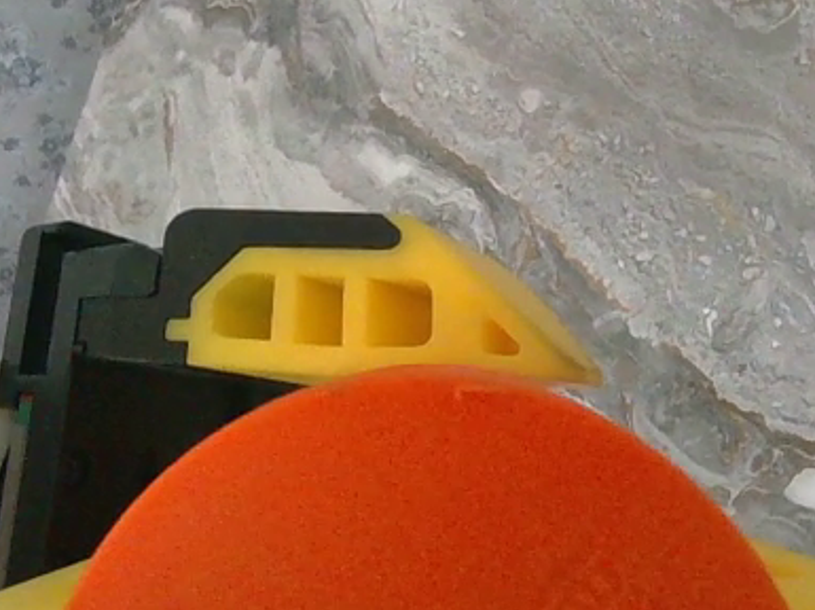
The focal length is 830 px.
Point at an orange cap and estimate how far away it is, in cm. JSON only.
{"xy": [413, 568], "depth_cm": 5.5}
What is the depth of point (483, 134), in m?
0.350
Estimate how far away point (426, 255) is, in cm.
12.6
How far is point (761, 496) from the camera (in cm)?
26.2
